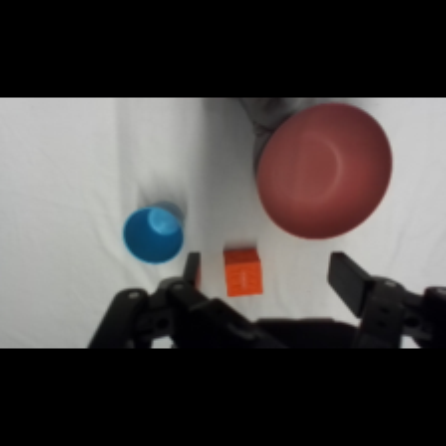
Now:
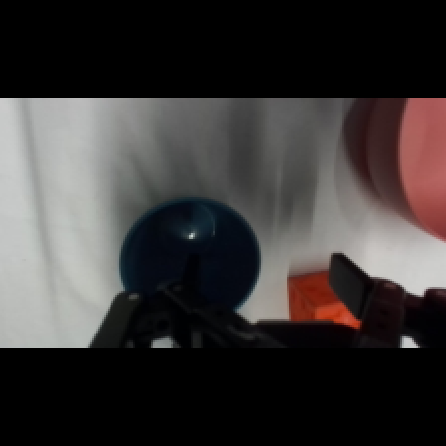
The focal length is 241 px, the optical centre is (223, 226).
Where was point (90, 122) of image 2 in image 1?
[118, 164]
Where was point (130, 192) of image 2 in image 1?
[136, 198]
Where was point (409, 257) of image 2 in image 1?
[301, 245]
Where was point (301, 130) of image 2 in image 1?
[228, 169]
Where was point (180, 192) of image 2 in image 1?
[162, 199]
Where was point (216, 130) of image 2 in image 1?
[181, 168]
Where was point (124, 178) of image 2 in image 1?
[134, 191]
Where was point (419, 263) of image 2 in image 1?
[309, 249]
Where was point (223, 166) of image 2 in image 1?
[185, 187]
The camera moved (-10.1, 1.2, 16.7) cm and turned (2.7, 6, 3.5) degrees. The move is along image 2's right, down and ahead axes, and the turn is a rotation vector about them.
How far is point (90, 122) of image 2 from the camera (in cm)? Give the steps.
Match in image 1: (118, 164)
Lens distortion: small
Corrected for the turn = (118, 164) rotated by (-2.7, -6, -3.5) degrees = (84, 181)
Disparity in y = 181 - 122 = 59 px
Pixels from centre = 181 - 226 = -45 px
Depth = (focal length * move down - pixels from centre * move ahead) / disparity = (241 * 1.2 - (-45) * 16.7) / 59 = (289.2 - (-751.5)) / 59 = 1040.7 / 59 = 17.6 cm
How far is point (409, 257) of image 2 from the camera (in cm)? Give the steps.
Match in image 1: (301, 245)
Lens distortion: small
Corrected for the turn = (301, 245) rotated by (-2.7, -6, -3.5) degrees = (276, 252)
Disparity in x = 276 - 409 = -133 px
Pixels from centre = 276 - 223 = 53 px
Depth = (focal length * move right - pixels from centre * move ahead) / disparity = (241 * (-10.1) - 53 * 16.7) / (-133) = (-2434.1 - 885.1) / (-133) = -3319.2 / (-133) = 25.0 cm
